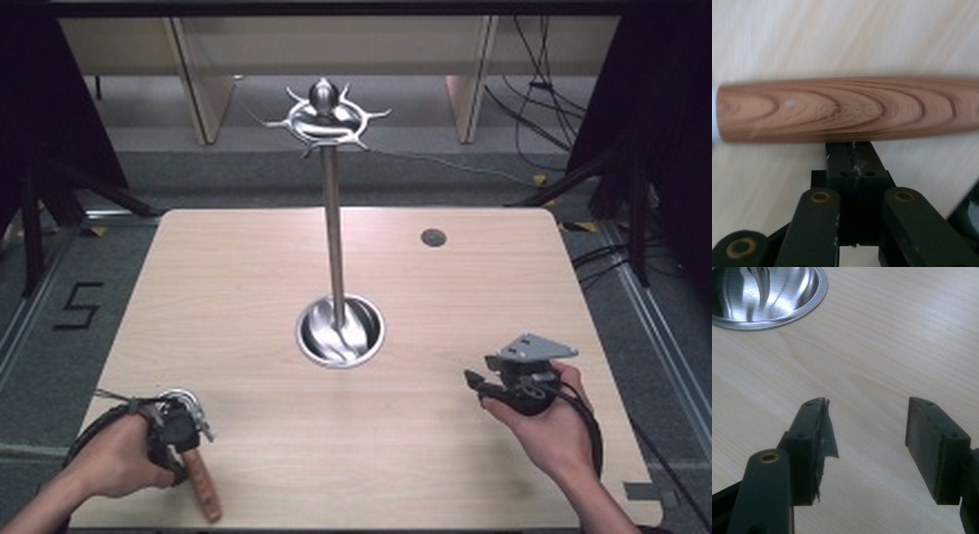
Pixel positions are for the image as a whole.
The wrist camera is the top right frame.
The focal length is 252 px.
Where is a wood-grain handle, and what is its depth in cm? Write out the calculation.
Location: (870, 110)
Edge pixels: (874, 78), (875, 140)
Size in pixels = sqrt((875 - 874)^2 + (140 - 78)^2) = 62 px
Real size ≈ 3.1 cm
Distance = focal length * real size / size in pixels = 252 * 3.1 / 62 = 12.6 cm
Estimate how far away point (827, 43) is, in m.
0.143
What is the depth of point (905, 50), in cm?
14.4
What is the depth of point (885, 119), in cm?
12.2
